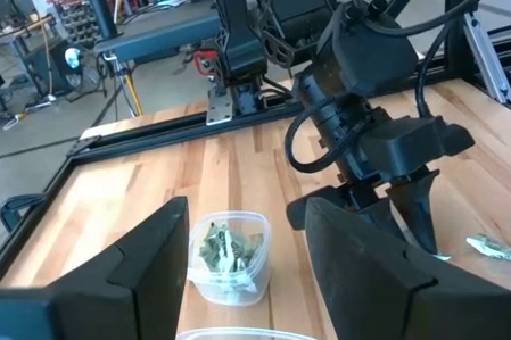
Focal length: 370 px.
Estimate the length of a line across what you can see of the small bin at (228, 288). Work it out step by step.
Real size ≈ 9.3 cm
Edges: (228, 305), (231, 212)
Apparent size = √((231 − 228)² + (305 − 212)²) = 93 px
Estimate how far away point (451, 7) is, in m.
0.561
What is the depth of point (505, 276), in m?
0.310
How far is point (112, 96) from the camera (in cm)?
373.0
